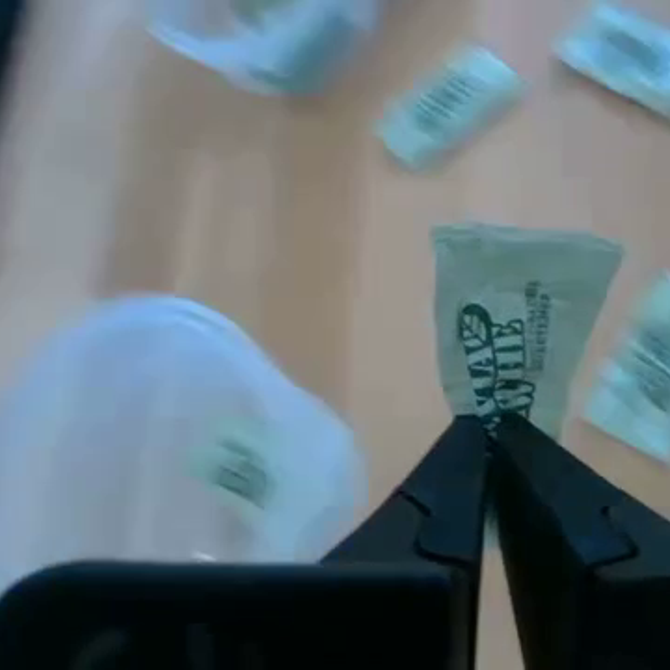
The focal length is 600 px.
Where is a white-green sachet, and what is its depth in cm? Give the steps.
Pixel: (522, 278)
Opposite edges: (435, 322), (587, 335)
Span in pixels = √((587 - 435)² + (335 - 322)²) = 153 px
Actual span ≈ 2.7 cm
Depth = focal length × actual span / span in pixels = 600 × 2.7 / 153 = 10.6 cm
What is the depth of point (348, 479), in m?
0.23
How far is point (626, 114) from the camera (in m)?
0.24
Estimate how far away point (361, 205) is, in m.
0.26
